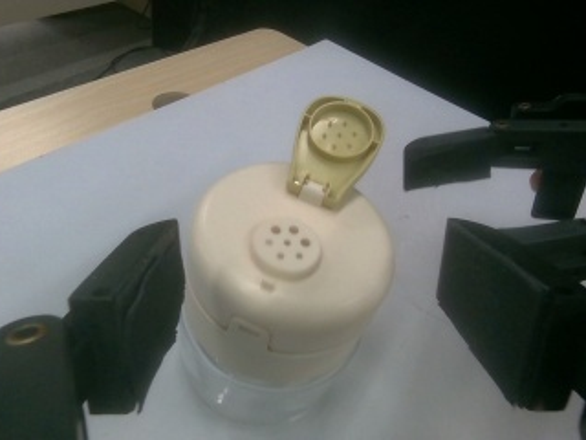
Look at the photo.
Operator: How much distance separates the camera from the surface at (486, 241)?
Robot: 90 mm
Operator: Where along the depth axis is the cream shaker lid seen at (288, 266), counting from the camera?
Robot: 128 mm
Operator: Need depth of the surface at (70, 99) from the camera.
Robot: 381 mm
